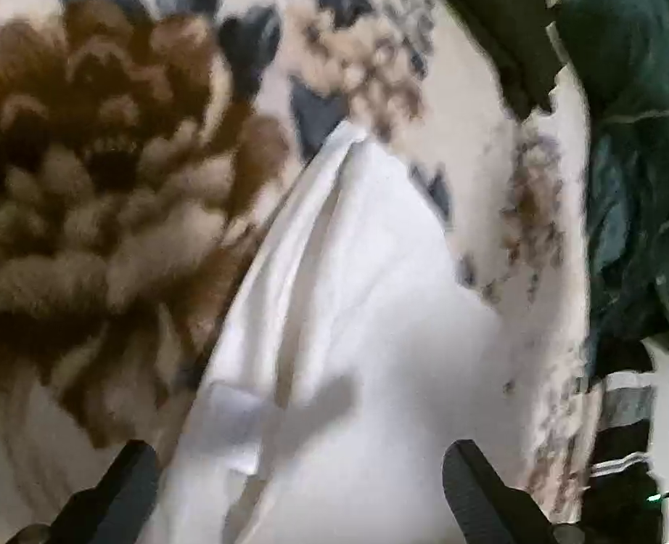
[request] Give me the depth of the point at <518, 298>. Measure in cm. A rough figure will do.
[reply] About 38 centimeters.
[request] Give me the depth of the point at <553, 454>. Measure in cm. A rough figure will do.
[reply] That's 50 centimeters.
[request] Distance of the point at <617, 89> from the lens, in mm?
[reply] I'd say 531 millimeters.
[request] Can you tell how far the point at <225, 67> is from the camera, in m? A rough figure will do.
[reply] I'd say 0.16 meters.
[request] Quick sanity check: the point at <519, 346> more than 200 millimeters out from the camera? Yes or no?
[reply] yes
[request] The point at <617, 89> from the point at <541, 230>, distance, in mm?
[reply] Somewhere around 338 millimeters.
